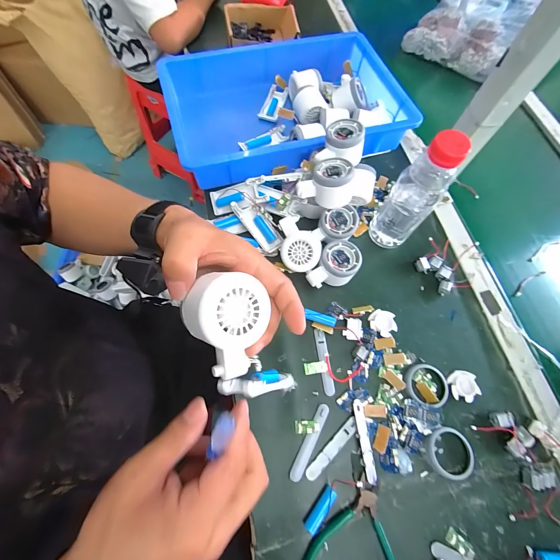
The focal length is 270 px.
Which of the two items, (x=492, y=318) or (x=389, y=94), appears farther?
(x=389, y=94)

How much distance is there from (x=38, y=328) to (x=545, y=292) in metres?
0.683

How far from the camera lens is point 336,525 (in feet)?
1.060

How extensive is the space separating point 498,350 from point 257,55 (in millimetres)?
686

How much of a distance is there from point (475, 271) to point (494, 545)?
363mm

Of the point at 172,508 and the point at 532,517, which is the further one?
the point at 532,517

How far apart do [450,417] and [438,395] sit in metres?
0.036

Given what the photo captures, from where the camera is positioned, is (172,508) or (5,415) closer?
(172,508)

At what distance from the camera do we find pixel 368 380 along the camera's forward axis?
0.389 metres

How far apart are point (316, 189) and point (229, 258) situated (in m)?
0.231

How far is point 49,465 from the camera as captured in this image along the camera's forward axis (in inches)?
8.88

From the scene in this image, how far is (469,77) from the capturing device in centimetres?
67.2

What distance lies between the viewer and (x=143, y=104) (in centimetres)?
104.5

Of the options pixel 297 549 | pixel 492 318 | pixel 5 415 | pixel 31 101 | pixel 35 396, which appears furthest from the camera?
pixel 31 101

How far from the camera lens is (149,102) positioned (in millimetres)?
1031

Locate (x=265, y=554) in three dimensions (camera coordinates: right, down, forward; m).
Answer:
(-0.016, 0.313, 0.312)

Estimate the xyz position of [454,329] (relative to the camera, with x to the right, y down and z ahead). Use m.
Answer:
(0.271, 0.077, 0.426)

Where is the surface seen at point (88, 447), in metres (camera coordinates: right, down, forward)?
(-0.190, 0.165, 0.271)

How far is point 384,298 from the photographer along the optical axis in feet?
1.455

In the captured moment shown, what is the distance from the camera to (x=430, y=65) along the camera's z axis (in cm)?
70.2

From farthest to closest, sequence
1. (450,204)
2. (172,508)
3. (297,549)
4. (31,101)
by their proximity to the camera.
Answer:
(31,101)
(450,204)
(297,549)
(172,508)

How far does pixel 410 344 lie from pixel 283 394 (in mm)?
205

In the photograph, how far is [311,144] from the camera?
456 mm
